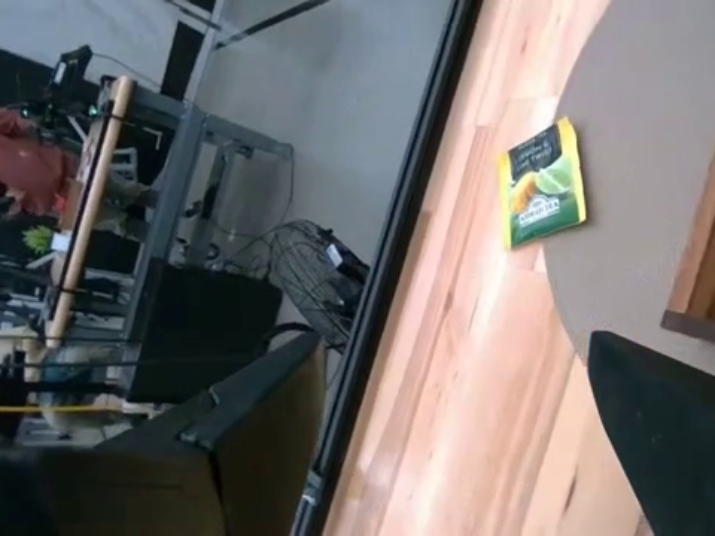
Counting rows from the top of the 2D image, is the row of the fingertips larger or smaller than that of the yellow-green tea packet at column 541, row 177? larger
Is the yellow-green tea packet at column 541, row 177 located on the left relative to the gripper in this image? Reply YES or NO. NO
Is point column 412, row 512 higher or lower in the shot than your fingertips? lower
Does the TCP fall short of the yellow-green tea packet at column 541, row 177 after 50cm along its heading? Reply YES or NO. NO
